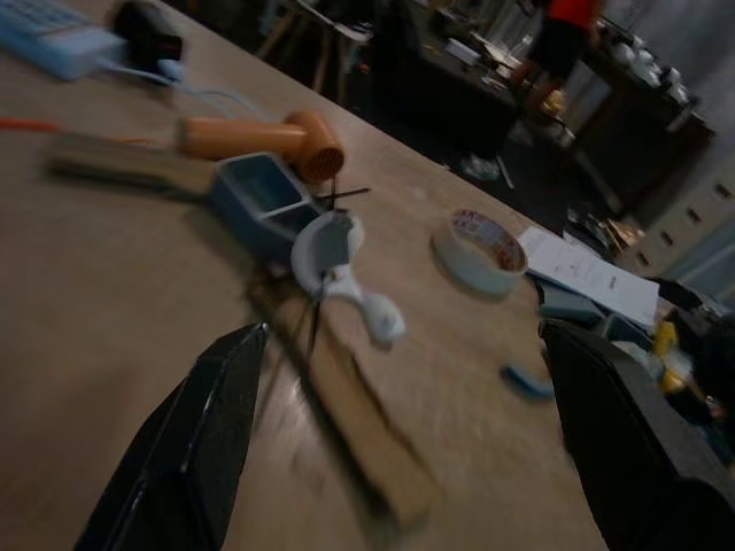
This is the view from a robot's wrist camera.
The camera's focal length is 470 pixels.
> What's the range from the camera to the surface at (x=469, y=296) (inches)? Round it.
17
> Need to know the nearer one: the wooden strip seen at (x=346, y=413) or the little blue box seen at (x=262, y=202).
wooden strip
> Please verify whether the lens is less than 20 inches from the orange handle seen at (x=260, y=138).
Yes.
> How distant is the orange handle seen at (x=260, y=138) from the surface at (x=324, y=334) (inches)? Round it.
8
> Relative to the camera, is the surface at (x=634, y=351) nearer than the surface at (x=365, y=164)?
Yes.
